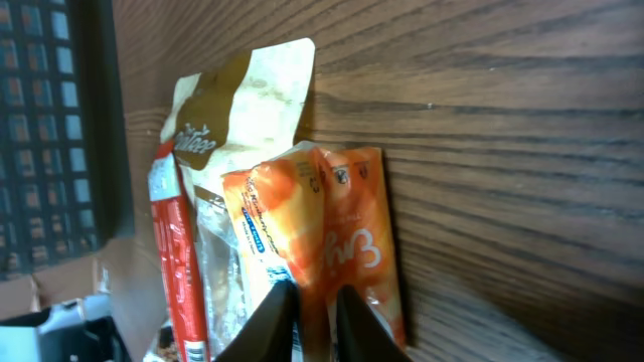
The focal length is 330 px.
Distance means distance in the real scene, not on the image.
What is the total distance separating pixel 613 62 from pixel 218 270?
0.18 metres

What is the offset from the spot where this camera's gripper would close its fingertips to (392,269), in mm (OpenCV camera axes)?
(24, -5, 12)

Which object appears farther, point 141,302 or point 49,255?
point 141,302

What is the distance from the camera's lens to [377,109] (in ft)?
0.37

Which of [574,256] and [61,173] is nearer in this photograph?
[574,256]

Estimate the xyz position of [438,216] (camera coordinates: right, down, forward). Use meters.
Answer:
(0.036, 0.011, 0.100)

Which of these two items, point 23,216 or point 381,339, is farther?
point 23,216

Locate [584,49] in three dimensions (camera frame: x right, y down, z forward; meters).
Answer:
(0.057, -0.028, 0.070)

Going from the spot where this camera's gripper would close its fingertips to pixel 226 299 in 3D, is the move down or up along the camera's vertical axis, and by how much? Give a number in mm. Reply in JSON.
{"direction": "down", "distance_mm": 28}

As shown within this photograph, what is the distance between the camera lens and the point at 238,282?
167mm

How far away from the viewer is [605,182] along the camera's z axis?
7.0 cm

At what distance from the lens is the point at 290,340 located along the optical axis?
8.5 cm

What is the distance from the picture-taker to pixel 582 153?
2.83 inches

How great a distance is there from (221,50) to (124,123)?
28.2 cm

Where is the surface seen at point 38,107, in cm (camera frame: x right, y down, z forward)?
(-29.4, -7.6, 33.8)

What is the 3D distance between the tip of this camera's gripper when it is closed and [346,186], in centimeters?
3.4

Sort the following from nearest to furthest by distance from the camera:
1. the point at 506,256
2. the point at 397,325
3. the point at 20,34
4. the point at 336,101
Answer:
1. the point at 506,256
2. the point at 397,325
3. the point at 336,101
4. the point at 20,34

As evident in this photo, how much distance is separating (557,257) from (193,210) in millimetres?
173

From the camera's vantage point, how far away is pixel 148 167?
13.43 inches

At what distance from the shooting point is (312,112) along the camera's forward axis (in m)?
0.14

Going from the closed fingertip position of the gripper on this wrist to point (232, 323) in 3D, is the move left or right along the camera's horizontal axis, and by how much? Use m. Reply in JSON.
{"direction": "left", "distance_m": 0.044}

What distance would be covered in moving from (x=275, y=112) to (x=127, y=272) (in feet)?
1.62

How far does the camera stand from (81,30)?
0.36 meters

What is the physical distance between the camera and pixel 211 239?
0.18 metres

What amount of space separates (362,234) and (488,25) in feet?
0.22

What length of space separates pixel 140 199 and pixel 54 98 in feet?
0.45

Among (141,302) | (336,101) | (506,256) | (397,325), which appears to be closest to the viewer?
(506,256)
